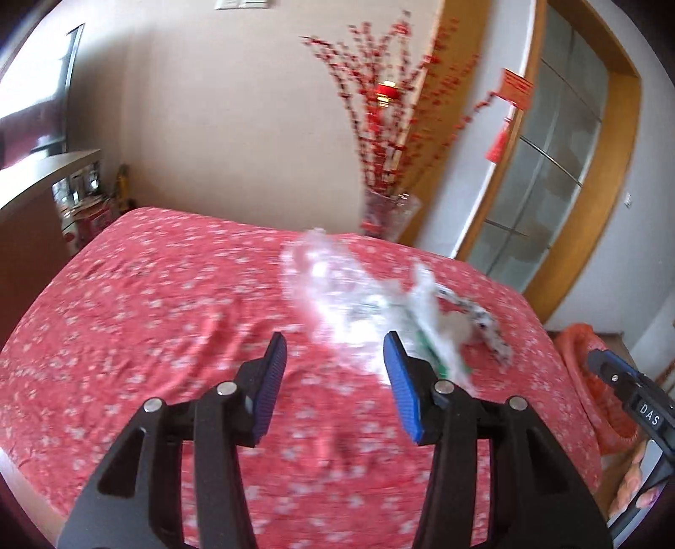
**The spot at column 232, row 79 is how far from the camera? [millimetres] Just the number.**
574

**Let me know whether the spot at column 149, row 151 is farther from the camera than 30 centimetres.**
Yes.

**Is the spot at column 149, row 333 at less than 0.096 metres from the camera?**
No.

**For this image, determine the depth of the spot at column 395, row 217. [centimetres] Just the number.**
55.0

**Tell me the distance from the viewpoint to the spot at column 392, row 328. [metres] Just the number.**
0.184

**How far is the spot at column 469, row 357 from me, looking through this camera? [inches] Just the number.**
9.5

